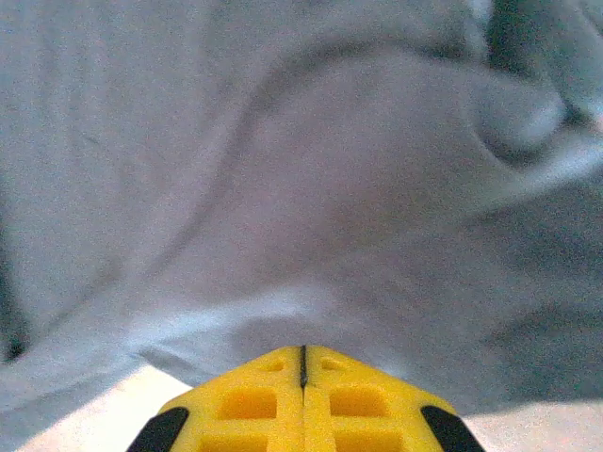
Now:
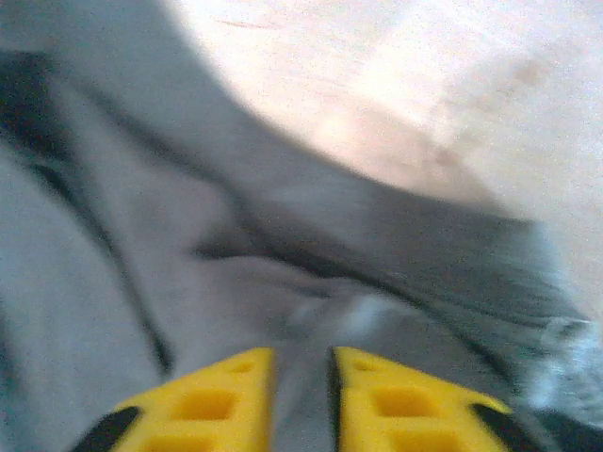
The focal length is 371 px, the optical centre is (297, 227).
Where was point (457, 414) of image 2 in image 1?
on the gripper
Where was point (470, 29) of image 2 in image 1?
out of view
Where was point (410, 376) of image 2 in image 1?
on the gripper
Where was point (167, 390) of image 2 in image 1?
on the gripper
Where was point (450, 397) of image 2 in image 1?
on the gripper
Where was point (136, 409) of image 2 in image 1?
on the gripper
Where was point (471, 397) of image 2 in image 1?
on the gripper
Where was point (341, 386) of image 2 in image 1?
on the gripper
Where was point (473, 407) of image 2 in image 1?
on the gripper
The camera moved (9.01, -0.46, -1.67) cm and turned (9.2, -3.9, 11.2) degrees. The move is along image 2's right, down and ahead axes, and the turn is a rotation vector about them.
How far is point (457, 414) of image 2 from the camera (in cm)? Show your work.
Same point in image 1: it moves with the camera, so can't triangulate
Depth by eye: about 6.0 cm
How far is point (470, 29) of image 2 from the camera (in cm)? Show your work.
Same point in image 1: out of view, so can't triangulate
Depth by eye: about 8.2 cm
